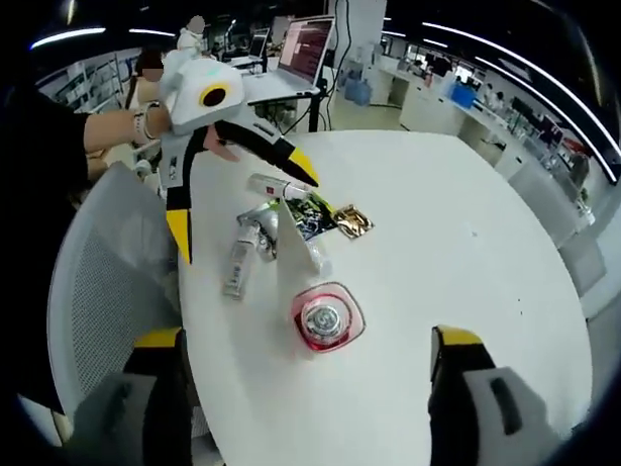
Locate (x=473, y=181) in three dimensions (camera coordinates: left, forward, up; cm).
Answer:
(-53.8, 53.9, 17.3)

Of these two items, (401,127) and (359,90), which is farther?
(359,90)

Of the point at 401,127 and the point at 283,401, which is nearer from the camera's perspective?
the point at 283,401

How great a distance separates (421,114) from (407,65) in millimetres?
1591

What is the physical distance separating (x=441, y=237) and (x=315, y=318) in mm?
373

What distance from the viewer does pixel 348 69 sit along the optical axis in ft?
10.071

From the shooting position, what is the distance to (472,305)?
0.918 feet

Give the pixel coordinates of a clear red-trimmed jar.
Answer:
[327, 317]

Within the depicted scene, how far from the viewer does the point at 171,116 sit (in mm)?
140

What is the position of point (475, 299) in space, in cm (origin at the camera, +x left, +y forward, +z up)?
(-29.9, 28.6, -11.9)

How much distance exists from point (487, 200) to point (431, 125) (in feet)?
7.430

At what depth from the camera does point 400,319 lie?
0.878 feet

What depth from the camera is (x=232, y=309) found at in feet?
0.859

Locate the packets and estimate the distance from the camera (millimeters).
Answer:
(264,219), 359 millimeters

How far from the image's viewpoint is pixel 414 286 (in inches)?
11.91

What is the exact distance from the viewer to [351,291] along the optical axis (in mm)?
293

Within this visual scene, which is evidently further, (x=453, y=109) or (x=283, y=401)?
(x=453, y=109)

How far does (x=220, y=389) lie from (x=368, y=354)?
194 mm

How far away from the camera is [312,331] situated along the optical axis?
0.109m
